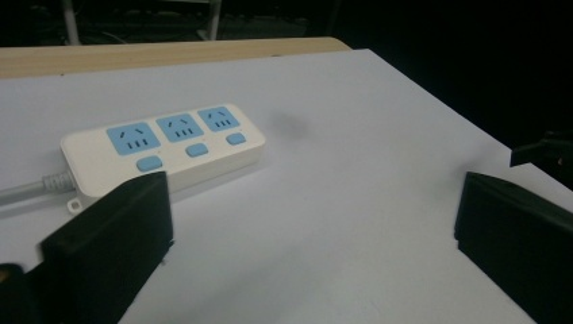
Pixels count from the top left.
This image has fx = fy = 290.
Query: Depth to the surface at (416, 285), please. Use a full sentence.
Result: Looking through the camera, the surface at (416, 285) is about 27.4 centimeters away.
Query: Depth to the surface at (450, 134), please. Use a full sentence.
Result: Looking through the camera, the surface at (450, 134) is about 50.8 centimeters away.
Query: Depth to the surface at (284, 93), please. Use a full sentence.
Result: Looking through the camera, the surface at (284, 93) is about 42.9 centimeters away.
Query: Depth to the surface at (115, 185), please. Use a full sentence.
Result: Looking through the camera, the surface at (115, 185) is about 21.6 centimeters away.
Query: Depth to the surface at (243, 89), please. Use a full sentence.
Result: Looking through the camera, the surface at (243, 89) is about 40.5 centimeters away.
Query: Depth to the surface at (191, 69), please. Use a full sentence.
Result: Looking through the camera, the surface at (191, 69) is about 39.9 centimeters away.
